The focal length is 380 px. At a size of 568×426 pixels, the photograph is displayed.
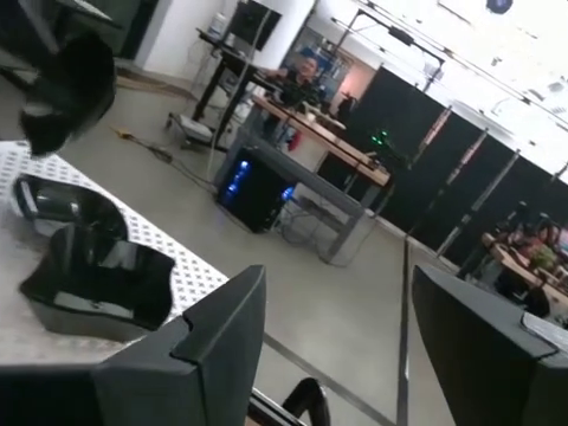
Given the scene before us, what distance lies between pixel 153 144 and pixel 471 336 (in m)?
3.632

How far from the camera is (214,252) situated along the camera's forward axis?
249.0 centimetres

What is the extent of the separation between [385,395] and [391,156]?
1.942 meters

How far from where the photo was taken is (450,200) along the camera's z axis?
4.638 meters

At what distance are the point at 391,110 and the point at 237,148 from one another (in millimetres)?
1968

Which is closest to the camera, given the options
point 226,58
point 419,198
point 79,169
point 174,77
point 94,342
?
point 94,342

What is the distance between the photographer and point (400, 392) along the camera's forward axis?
2209 millimetres

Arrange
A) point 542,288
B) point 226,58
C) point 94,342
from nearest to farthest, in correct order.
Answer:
1. point 94,342
2. point 542,288
3. point 226,58

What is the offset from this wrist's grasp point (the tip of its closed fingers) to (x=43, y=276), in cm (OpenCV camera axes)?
(-17.3, 2.2, 14.8)

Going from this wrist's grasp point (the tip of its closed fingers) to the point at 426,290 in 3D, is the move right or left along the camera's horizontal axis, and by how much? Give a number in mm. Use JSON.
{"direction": "right", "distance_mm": 18}

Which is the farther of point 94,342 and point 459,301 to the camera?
point 94,342

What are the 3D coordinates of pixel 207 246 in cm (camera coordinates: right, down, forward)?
(-48.6, 21.7, 250.4)

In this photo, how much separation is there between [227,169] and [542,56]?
360.1cm

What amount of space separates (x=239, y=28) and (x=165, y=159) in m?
1.343

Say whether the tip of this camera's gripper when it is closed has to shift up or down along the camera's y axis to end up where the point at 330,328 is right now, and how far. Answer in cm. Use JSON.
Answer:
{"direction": "down", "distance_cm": 71.5}

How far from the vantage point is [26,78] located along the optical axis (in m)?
3.182

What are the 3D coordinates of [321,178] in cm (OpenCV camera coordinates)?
(30.6, -28.2, 309.8)

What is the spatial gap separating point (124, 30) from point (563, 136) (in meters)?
5.223

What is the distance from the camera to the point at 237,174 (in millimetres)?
3086

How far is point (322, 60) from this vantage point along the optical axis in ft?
12.799

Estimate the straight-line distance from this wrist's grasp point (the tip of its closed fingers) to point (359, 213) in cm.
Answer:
307.6

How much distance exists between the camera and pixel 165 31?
4898 mm

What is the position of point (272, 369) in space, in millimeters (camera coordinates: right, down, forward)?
(-52, 752, 1841)

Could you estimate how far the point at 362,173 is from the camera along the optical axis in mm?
2936

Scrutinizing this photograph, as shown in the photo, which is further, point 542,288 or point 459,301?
point 542,288

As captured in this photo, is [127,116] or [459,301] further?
[127,116]

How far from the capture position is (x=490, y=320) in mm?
69
